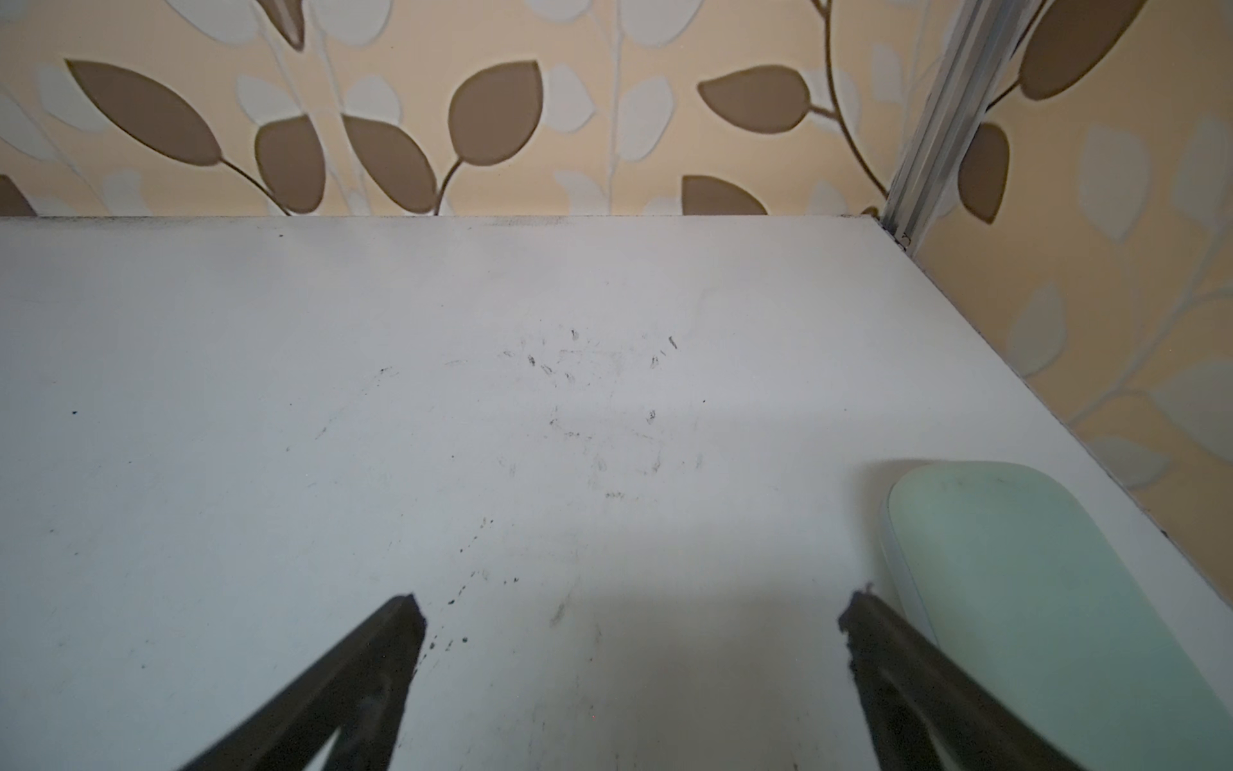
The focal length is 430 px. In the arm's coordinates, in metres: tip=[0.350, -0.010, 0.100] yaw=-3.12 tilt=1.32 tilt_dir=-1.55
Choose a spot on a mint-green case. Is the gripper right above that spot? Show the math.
Mint-green case: pixel (1041, 601)
Going straight down, the gripper lands at: (620, 731)
Error right in the image ≈ 0.139 m
Error up in the image ≈ 0.022 m
Image right, in the arm's axes = (cos(yaw), sin(yaw)) = (cos(-3.12), sin(-3.12)) = (-1.000, -0.022)
Image up, in the arm's axes = (-sin(yaw), cos(yaw)) = (0.022, -1.000)
Move = error right × image right + error up × image up = 0.139 × (-1.000, -0.022) + 0.022 × (0.022, -1.000) = (-0.139, -0.025) m
Goal = tip + move = (0.350, -0.010) + (-0.139, -0.025) = (0.211, -0.035) m
Distance to move = √((-0.139)² + (-0.025)²) = 0.141 m
Lined up (within 0.02 m)? 0.141 ≥ 0.02, so no
